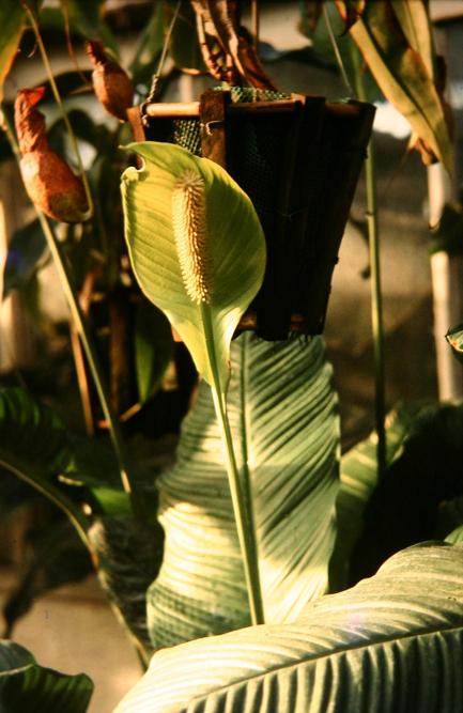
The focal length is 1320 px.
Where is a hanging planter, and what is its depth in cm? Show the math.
Location: (278, 185)
Edge pixels: (240, 87), (323, 326)
Apparent size = √((323 − 240)² + (326 − 87)²) = 253 px
Physical size ≈ 20.1 cm
Depth = focal length × physical size / apparent size = 1320 × 20.1 / 253 = 104.9 cm
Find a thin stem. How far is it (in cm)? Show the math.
Location: (374, 283)
Edge pixels: (355, 49), (384, 469)
Apparent size = √((384 − 355)² + (469 − 49)²) = 421 px
Physical size ≈ 44.2 cm
Depth = focal length × physical size / apparent size = 1320 × 44.2 / 421 = 138.6 cm
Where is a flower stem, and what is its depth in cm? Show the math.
Location: (236, 486)
Edge pixels: (201, 304), (262, 621)
Apparent size = √((262 − 201)² + (621 − 304)²) = 323 px
Physical size ≈ 27.0 cm
Depth = focal length × physical size / apparent size = 1320 × 27.0 / 323 = 110.3 cm
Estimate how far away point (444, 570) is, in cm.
99.1
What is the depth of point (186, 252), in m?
0.969
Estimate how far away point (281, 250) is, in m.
1.056
